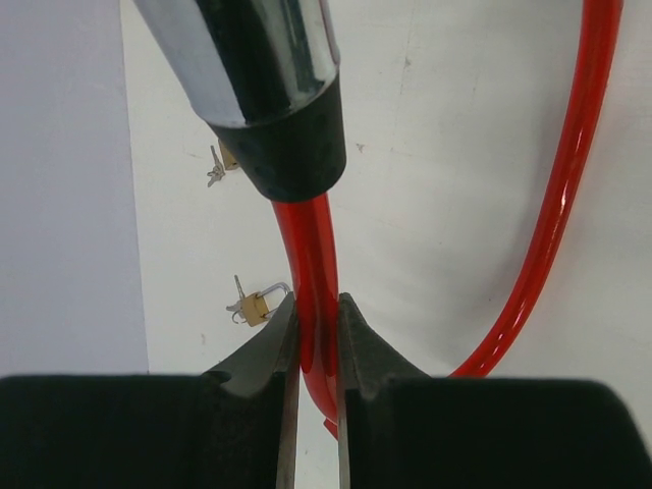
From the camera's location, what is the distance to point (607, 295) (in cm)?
18.7

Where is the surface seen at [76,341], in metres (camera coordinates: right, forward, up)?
(-0.388, 0.604, -0.142)

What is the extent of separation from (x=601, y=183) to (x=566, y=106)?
3.9 cm

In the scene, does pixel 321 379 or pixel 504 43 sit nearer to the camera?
pixel 321 379

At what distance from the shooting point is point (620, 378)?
0.621ft

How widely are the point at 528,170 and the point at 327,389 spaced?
15.0 cm

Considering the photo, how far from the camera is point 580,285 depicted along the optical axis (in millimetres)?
194

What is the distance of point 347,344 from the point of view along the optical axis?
94mm

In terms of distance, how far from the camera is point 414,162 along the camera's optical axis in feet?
0.808

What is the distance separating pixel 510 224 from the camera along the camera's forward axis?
21.2 centimetres

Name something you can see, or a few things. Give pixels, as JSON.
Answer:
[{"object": "red cable", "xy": [311, 245]}]

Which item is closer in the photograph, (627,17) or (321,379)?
(321,379)

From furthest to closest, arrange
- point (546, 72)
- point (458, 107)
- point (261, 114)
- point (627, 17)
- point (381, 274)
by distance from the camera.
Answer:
point (381, 274) → point (458, 107) → point (546, 72) → point (627, 17) → point (261, 114)

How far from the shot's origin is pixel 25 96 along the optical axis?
1.536 ft

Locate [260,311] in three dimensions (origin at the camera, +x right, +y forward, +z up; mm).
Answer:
(-67, 389, -60)

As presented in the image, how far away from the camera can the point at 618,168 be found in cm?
17.4

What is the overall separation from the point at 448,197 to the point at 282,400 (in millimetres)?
191

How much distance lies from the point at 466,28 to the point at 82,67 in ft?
1.633
